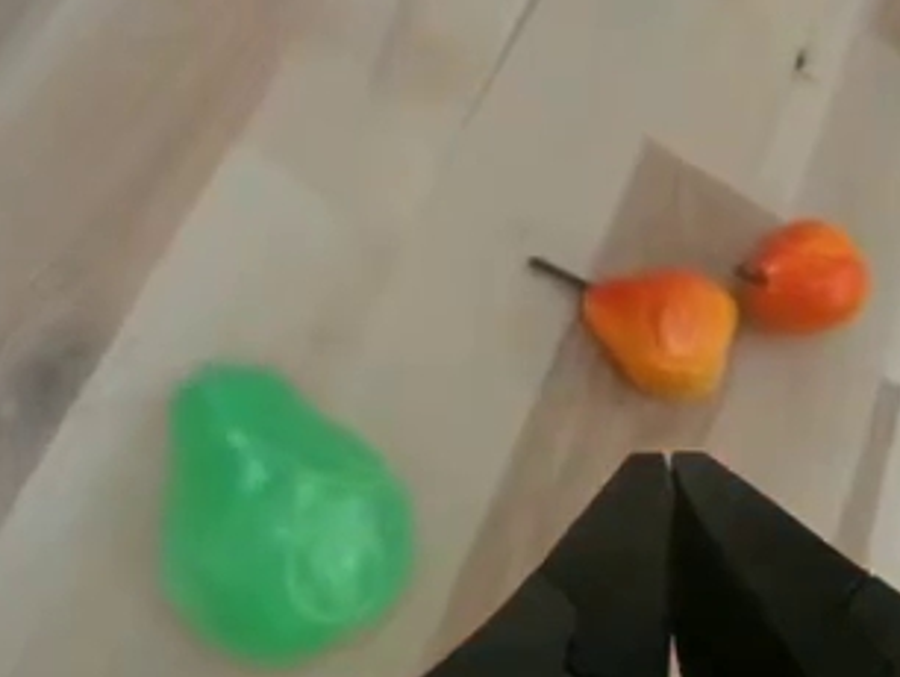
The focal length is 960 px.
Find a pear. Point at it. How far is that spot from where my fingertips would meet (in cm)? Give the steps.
Where the fingertips would meet: at (682, 494), depth ≈ 11.0 cm
Pear: at (277, 519), depth ≈ 17.8 cm
Ahead = object depth - fingertip depth = 17.8 - 11.0 = 6.8 cm
Right of the fingertips ≈ -6.9 cm
Down from the fingertips ≈ 1.7 cm
Straight-line distance = √(ahead² + right² + down²) = √(6.8² + (-6.9)² + 1.7²) = 9.8 cm
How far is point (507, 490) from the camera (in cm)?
22.0
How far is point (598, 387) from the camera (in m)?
0.234
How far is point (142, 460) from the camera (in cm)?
19.2
